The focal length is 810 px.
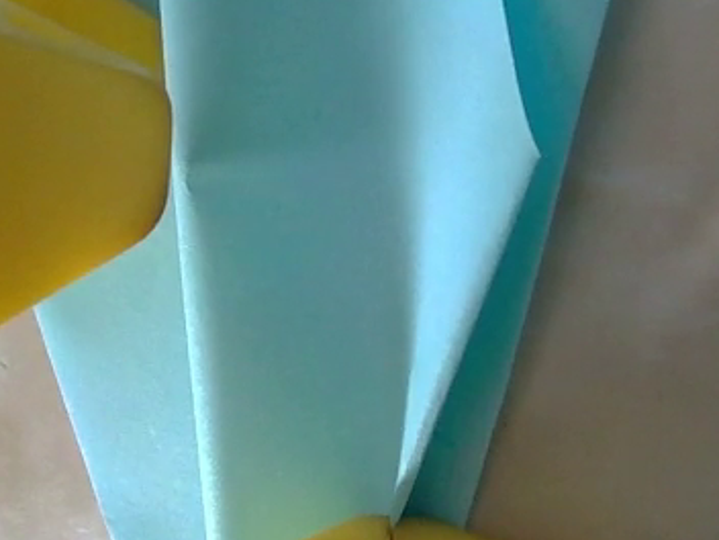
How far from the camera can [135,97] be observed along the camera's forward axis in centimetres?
7.9

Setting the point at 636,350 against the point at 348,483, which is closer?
the point at 636,350

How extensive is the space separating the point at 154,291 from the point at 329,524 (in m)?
0.039

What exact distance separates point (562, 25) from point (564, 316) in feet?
0.091

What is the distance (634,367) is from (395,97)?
36mm

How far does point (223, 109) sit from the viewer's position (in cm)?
9.6

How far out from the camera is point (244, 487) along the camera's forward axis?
104 millimetres

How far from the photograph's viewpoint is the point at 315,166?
0.297 ft

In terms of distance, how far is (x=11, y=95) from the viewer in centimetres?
6.2

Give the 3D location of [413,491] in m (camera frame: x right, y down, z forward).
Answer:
(0.006, 0.025, 0.090)

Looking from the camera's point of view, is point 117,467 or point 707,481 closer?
point 707,481

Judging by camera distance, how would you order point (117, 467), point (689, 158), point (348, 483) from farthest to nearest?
point (117, 467), point (348, 483), point (689, 158)

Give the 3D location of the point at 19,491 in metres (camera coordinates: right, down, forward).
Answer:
(-0.060, 0.039, 0.145)

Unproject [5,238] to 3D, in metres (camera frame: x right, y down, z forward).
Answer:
(-0.029, -0.003, 0.066)

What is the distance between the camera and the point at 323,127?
8.9 centimetres

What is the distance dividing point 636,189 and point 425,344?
1.07 inches

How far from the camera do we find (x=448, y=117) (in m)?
0.080

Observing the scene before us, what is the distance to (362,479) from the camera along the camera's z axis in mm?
94

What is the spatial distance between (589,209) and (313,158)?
3.1 centimetres

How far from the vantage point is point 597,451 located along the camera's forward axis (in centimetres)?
7.9

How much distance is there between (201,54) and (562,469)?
62mm

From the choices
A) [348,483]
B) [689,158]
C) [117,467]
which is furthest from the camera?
[117,467]
